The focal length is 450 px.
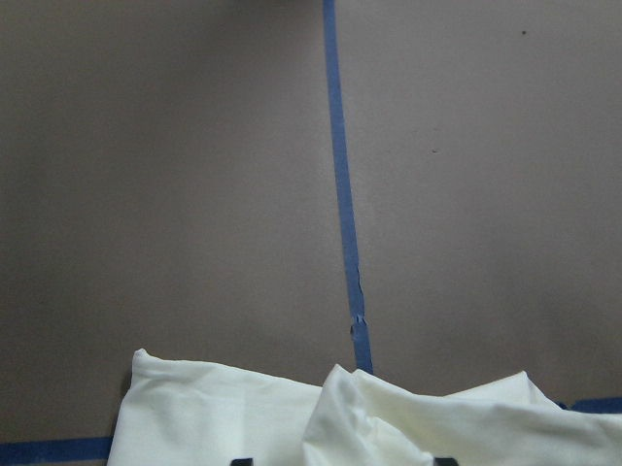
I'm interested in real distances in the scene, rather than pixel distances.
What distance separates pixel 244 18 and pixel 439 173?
0.192 metres

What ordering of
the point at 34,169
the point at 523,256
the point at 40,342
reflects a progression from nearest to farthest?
the point at 40,342, the point at 34,169, the point at 523,256

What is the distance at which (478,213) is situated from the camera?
327 millimetres

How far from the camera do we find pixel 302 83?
33.8 cm

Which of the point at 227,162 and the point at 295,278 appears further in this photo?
the point at 227,162

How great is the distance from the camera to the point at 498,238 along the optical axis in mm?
322

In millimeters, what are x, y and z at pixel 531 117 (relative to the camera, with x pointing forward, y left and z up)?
(375, -182, 98)

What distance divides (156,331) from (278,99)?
182 mm

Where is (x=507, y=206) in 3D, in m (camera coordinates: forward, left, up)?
(0.334, -0.145, 0.022)

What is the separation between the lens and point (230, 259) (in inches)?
10.74

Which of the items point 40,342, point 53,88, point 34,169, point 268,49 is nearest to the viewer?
point 40,342

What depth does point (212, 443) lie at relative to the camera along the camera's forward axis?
0.748ft

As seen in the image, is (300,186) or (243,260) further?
(300,186)

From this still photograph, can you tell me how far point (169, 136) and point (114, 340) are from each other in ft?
0.440

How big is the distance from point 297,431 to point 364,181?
16.8 cm

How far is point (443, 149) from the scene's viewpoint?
0.342 m

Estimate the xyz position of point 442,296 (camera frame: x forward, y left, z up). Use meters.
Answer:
(0.295, -0.086, -0.040)

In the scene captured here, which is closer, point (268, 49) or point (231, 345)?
point (231, 345)

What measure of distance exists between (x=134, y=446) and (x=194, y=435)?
0.029m

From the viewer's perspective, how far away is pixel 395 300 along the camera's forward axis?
11.23 inches

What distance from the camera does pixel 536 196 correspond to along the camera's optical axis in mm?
344

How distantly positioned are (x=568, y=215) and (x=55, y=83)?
0.375 meters

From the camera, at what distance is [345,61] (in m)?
0.356
